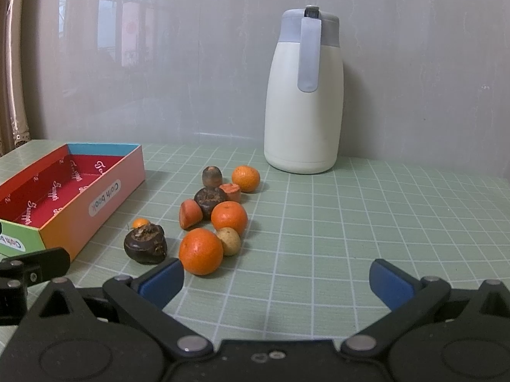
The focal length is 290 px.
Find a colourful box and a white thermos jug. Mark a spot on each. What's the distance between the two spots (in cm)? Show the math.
Colourful box: at (63, 197), depth ≈ 35.4 cm
White thermos jug: at (307, 83), depth ≈ 36.1 cm
Difference in the image plane ≈ 40.2 cm
Depth difference = 36.1 − 35.4 = 0.7 cm
Straight-line distance = √(difference in the image plane² + depth difference²) = √(40.2² + 0.7²) = 40.2 cm
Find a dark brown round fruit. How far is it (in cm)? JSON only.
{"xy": [208, 197], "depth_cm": 34.2}
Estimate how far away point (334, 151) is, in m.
0.477
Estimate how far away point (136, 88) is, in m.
0.576
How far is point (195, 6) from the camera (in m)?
0.483
